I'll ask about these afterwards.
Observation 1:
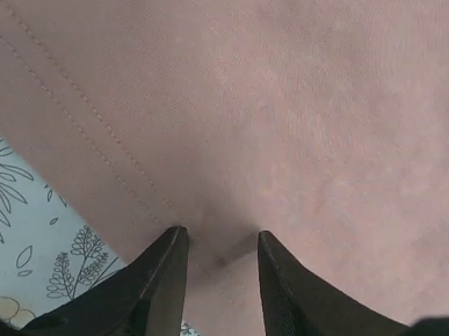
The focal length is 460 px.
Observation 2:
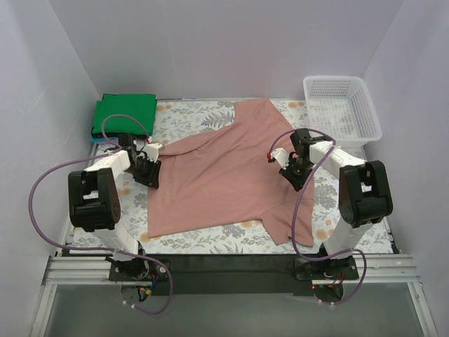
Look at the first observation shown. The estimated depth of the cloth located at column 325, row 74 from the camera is one hundred thirty-nine millimetres.
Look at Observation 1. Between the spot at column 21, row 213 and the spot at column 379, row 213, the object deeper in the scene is the spot at column 379, row 213.
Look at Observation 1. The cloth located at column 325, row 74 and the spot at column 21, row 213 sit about one hundred one millimetres from each other.
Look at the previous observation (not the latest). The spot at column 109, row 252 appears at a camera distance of one hundred forty-eight millimetres.
